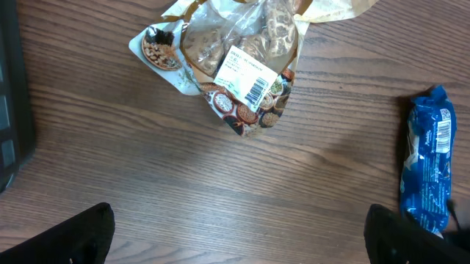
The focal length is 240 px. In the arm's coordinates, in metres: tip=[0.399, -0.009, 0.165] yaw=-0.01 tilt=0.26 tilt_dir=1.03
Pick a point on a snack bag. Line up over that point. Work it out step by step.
Snack bag: pixel (427, 176)
Where the gripper would land: (214, 126)
Error right in the picture: about 0.245 m
Error up in the picture: about -0.056 m
Picture right, in the arm's axes = (cos(yaw), sin(yaw)) = (cos(-0.01), sin(-0.01)) = (1.000, -0.010)
Picture up, in the arm's axes = (-sin(yaw), cos(yaw)) = (0.010, 1.000)
Move = error right * picture right + error up * picture up = 0.245 * (1.000, -0.010) + (-0.056) * (0.010, 1.000) = (0.244, -0.058) m
Goal = tip + move = (0.399, -0.009) + (0.244, -0.058) = (0.643, -0.067) m
Length of the move = sqrt(0.244^2 + (-0.058)^2) = 0.251 m
Already lined up (within 0.02 m)? 0.251 >= 0.02, so no
